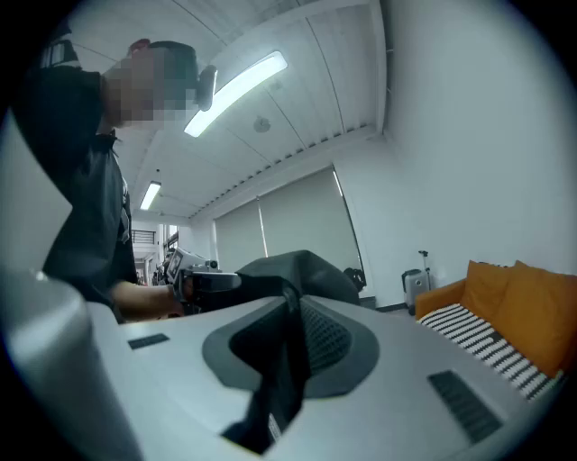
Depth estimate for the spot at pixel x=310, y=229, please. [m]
About 2.41 m.

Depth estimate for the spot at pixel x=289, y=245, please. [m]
About 2.58 m.

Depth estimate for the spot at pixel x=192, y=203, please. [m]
About 3.32 m.

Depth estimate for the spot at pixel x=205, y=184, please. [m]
About 2.64 m.

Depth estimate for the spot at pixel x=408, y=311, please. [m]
About 1.26 m.

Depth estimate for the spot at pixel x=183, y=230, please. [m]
About 4.59 m.

